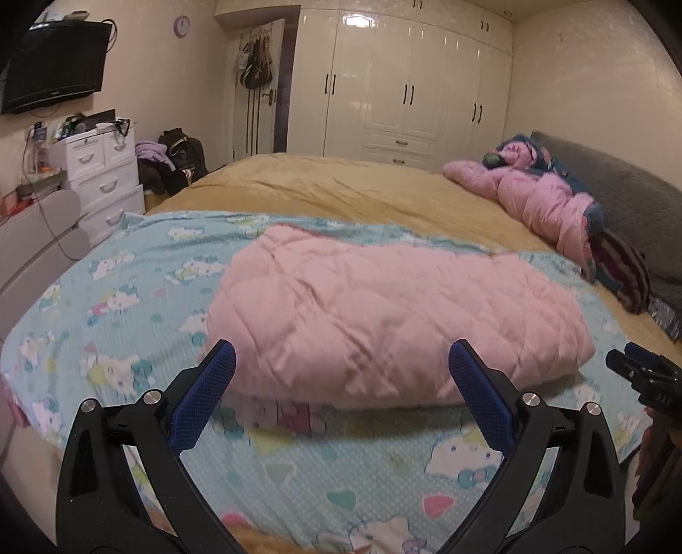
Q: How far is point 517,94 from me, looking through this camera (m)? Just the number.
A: 1.89
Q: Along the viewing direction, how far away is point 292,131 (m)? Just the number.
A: 2.43
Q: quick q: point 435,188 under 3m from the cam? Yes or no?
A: yes
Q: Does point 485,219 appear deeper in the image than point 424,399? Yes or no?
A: yes
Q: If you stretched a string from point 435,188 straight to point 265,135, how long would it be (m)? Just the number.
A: 2.27
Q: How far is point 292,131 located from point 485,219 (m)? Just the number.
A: 2.21
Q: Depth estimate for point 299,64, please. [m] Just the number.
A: 2.02
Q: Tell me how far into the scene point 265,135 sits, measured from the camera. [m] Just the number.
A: 2.70
